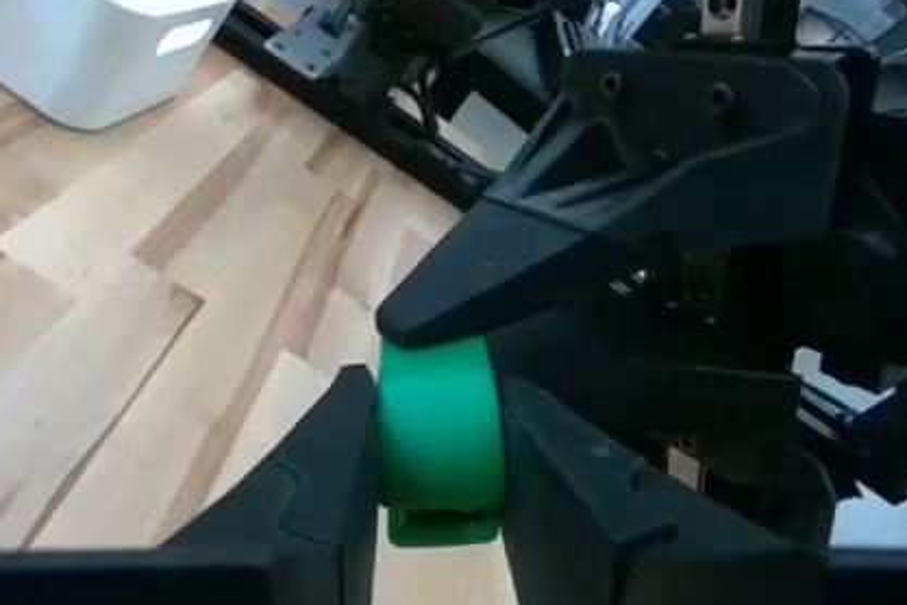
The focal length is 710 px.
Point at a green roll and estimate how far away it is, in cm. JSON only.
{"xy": [440, 403], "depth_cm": 9.9}
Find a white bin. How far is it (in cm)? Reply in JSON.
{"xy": [88, 33], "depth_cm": 34.5}
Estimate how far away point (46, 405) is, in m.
0.258
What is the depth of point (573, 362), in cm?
13.6
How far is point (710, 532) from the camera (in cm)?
6.1
